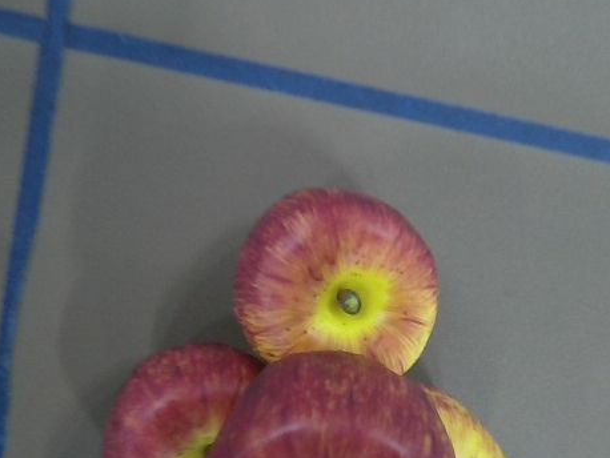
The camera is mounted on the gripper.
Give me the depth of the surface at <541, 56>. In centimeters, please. 26.0 cm.
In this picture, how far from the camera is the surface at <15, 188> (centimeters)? 23.3 cm.
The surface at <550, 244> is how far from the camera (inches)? 10.5 in.
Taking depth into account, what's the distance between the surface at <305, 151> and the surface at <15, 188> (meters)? 0.114 m.
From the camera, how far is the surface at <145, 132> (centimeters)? 23.9 cm.
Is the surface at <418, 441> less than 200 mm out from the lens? Yes.
